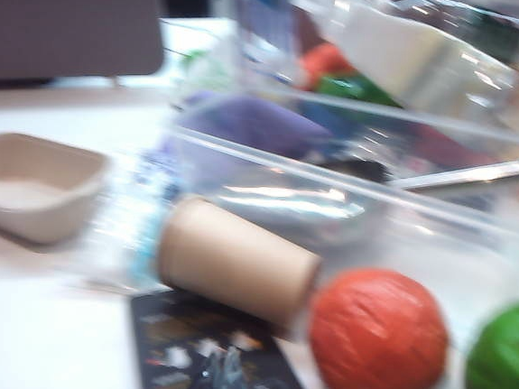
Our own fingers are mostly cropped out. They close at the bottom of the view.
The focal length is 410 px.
From the tips of the fingers, how far is it to the paper cup (centimeters)?
16.6 cm

